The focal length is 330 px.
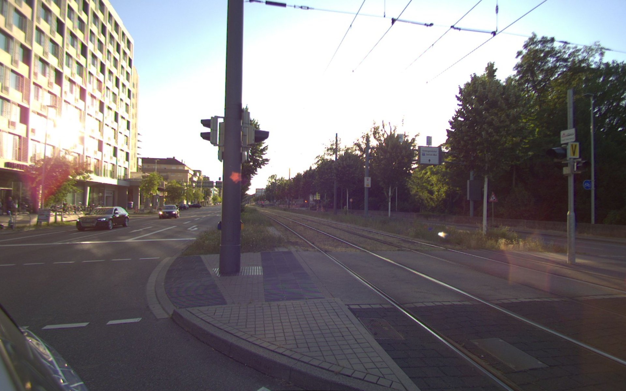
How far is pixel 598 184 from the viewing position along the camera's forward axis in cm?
2209

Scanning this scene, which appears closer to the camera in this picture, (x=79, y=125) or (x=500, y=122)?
(x=500, y=122)

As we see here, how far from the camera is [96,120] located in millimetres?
46275

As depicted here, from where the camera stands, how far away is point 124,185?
57.8 meters

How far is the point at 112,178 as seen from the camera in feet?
176

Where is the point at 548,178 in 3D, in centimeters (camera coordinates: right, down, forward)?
(2177, -141, 2951)

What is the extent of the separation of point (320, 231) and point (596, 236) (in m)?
17.4

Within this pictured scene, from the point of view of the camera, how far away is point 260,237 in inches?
420

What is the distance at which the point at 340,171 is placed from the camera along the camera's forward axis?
3369cm

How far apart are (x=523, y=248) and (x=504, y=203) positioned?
2065 cm

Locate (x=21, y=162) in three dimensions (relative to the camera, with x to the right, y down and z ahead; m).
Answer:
(-27.24, -3.00, 30.92)

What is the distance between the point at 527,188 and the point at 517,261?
26.4 metres

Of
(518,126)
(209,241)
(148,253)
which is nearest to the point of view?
(148,253)

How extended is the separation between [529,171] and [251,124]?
119ft

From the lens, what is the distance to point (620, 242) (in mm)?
17990

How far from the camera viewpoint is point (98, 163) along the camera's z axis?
1899 inches

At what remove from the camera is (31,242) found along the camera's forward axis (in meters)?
13.9

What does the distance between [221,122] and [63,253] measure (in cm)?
749

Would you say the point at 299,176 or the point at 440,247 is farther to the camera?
the point at 299,176

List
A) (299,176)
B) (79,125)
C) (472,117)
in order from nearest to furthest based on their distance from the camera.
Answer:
(472,117) → (79,125) → (299,176)

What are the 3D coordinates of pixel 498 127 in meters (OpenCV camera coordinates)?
(7.90, -2.72, 13.52)

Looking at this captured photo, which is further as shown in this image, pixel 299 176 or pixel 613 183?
pixel 299 176

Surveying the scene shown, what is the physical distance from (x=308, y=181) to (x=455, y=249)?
42050mm
